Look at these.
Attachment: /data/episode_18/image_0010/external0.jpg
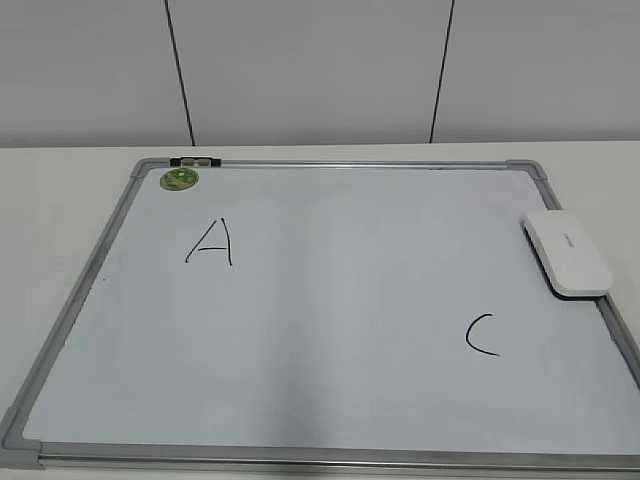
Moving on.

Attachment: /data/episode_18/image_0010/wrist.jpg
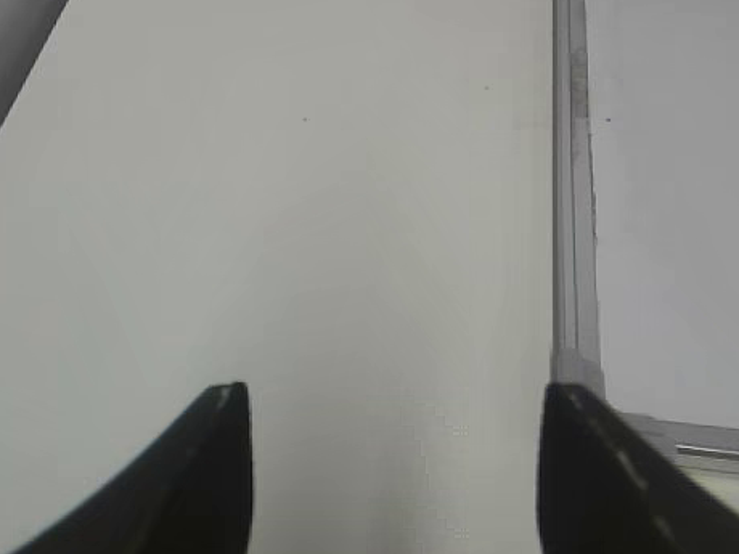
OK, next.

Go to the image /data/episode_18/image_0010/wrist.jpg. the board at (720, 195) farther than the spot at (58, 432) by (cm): 5.7
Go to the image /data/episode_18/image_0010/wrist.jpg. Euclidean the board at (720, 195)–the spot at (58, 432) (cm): 36.3
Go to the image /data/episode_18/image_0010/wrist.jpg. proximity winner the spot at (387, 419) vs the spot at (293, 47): spot at (387, 419)
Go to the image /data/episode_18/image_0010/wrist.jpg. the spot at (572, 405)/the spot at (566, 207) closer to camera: spot at (572, 405)
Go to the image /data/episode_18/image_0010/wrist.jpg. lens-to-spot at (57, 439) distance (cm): 37.6
